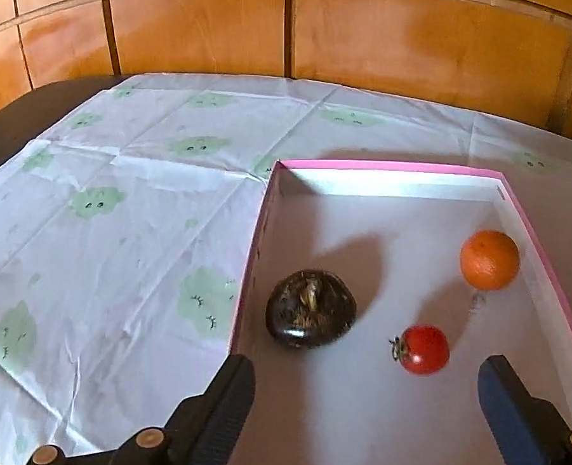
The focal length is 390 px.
I want to know how far the orange at (489, 259) is from the camera. No need to be exact.
Approx. 8in
distance from camera to the small red tomato at (423, 349)? No need to be exact.
Approx. 7in
What's the depth to the point at (149, 84)? No need to be exact.
Approx. 22in
Check if the point at (538, 78) is closer to camera than the point at (421, 236). Write 1 for yes and 0 for no.
0
Looking at this photo, what's the depth of the point at (461, 121)? No need to be exact.
Approx. 16in
Tell me the distance from the viewpoint to the point at (269, 9). No need to be exact.
Approx. 19in
Work out how far the point at (475, 6) is from the camera's viewpoint. No need to be exact.
Approx. 15in
